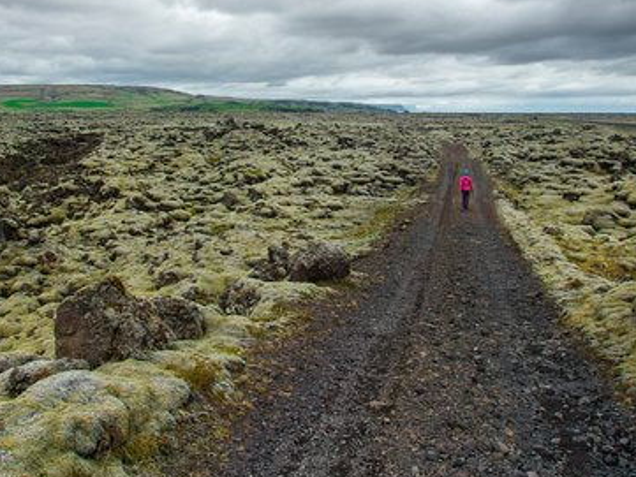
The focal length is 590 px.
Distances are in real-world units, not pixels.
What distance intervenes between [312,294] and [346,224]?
59.5 ft

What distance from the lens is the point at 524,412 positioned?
14.9 m

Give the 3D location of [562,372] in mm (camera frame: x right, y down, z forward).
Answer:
(6800, 3777, 17466)

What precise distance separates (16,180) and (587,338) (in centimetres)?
5450

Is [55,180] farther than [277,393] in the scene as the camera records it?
Yes

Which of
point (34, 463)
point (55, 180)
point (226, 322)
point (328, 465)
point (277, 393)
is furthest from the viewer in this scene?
point (55, 180)

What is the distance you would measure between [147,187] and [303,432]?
43.3 metres

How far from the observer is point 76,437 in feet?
36.2

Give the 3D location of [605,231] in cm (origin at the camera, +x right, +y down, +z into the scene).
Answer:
(1756, -42, 3883)

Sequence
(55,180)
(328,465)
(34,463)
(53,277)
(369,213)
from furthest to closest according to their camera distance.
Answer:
1. (55,180)
2. (369,213)
3. (53,277)
4. (328,465)
5. (34,463)

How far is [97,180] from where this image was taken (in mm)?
54011

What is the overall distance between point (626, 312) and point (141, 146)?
6788 cm

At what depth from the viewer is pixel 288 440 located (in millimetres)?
13081

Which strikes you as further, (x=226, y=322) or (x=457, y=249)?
(x=457, y=249)

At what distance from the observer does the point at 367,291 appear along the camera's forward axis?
25.2m

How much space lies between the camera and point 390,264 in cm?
2990

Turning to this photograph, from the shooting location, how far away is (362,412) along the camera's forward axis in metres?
14.5

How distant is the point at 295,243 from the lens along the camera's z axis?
34.3 meters

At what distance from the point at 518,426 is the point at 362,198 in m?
37.8

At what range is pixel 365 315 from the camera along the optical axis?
22.0m

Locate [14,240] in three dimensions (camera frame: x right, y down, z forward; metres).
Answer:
(-19.39, 0.11, 35.91)

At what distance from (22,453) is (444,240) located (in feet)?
93.5

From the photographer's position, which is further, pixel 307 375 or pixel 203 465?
pixel 307 375
